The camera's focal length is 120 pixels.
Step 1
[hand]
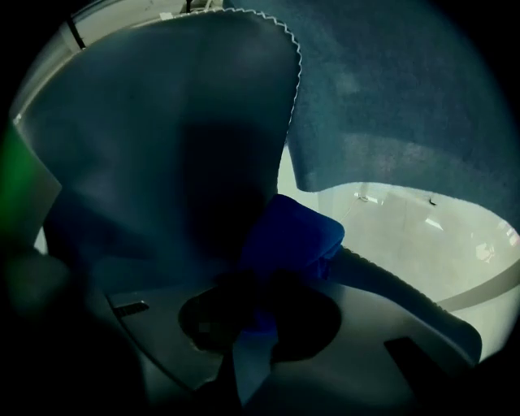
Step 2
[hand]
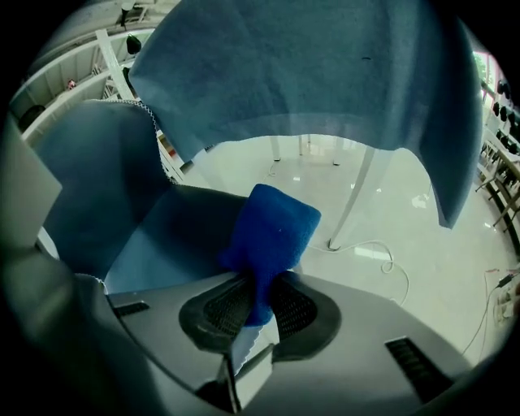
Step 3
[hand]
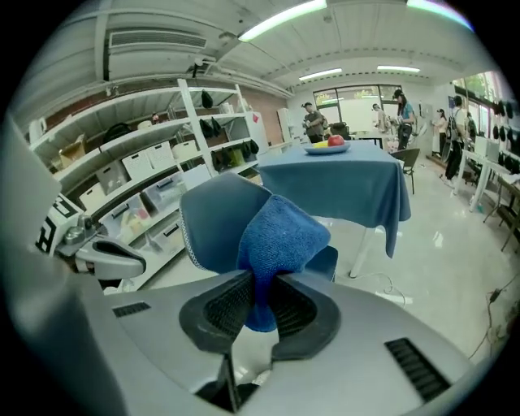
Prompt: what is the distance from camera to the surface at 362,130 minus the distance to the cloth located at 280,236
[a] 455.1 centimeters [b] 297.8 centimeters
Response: [b] 297.8 centimeters

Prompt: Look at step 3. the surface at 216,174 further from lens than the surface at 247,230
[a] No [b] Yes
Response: [b] Yes

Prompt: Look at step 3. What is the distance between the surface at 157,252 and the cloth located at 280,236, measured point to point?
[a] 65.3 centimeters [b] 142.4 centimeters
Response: [b] 142.4 centimeters

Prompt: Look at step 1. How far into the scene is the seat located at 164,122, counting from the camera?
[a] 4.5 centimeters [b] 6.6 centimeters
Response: [b] 6.6 centimeters

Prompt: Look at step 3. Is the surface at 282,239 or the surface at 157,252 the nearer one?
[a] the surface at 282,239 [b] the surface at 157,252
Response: [a] the surface at 282,239

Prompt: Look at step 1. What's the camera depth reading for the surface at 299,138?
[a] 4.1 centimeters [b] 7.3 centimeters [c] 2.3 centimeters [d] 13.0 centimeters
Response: [d] 13.0 centimeters

